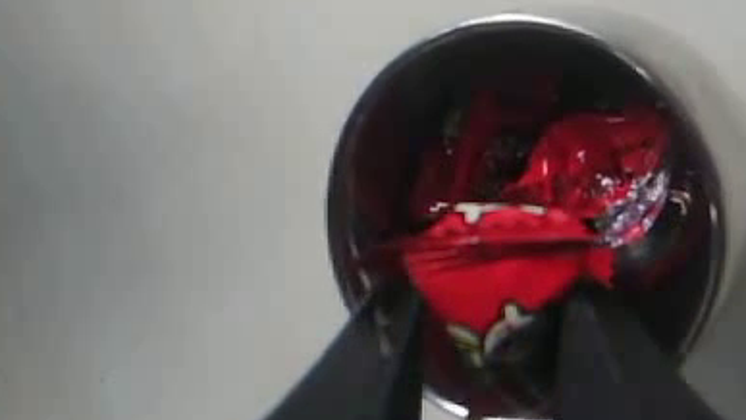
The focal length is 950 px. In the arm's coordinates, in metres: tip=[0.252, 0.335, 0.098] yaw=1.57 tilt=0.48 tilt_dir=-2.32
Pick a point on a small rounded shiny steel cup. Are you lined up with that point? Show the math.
Small rounded shiny steel cup: pixel (623, 51)
Where the gripper would land: (494, 348)
Error right in the image ~ 0.009 m
Error up in the image ~ 0.038 m
Image right, in the arm's axes = (cos(yaw), sin(yaw)) = (cos(1.57), sin(1.57)) = (0.001, 1.000)
Image up, in the arm's axes = (-sin(yaw), cos(yaw)) = (-1.000, 0.001)
Move = error right * image right + error up * image up = 0.009 * (0.001, 1.000) + 0.038 * (-1.000, 0.001) = (-0.038, 0.009) m
Goal = tip + move = (0.252, 0.335) + (-0.038, 0.009) = (0.214, 0.344) m
Distance to move = sqrt((-0.038)**2 + 0.009**2) = 0.039 m
Lined up (within 0.02 m)? 0.039 >= 0.02, so no
